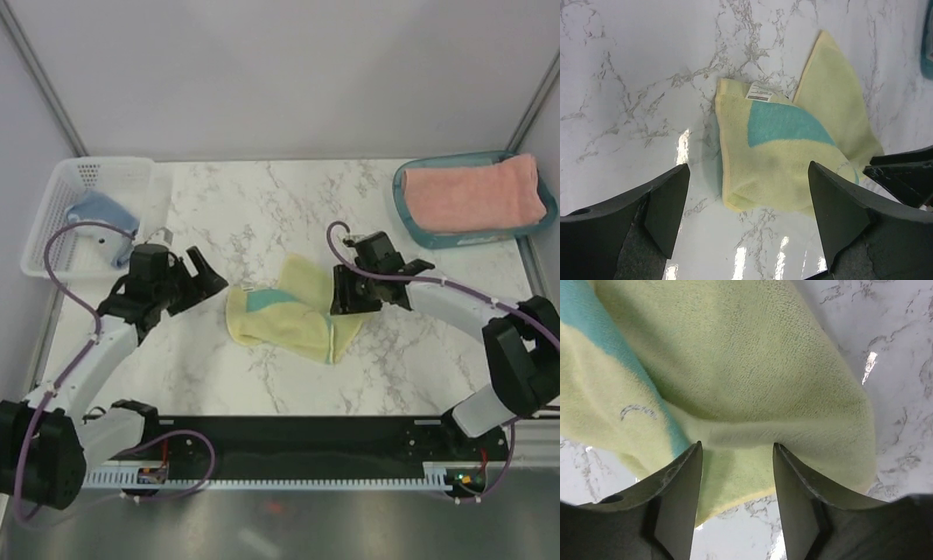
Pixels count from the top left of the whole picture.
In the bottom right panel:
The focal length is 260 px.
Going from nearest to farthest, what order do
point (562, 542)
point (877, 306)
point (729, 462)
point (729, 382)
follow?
1. point (562, 542)
2. point (877, 306)
3. point (729, 382)
4. point (729, 462)

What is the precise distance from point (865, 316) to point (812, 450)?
0.08 meters

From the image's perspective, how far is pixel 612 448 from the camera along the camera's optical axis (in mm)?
199

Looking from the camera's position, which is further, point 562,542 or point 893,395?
point 893,395

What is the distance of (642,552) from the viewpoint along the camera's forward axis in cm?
6.3

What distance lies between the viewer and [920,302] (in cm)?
12.6

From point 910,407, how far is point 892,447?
27mm

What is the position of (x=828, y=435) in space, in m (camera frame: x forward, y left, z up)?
(0.150, -0.047, -0.009)

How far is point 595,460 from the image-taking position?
261mm

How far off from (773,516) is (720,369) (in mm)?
127

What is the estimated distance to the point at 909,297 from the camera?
127mm

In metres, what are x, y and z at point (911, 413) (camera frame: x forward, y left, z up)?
(0.147, -0.094, 0.004)

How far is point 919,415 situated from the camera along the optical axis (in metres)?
0.15

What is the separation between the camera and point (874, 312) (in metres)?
0.13

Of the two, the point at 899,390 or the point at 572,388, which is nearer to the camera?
the point at 899,390

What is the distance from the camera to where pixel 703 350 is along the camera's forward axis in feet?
0.55

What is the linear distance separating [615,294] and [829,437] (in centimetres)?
16.9
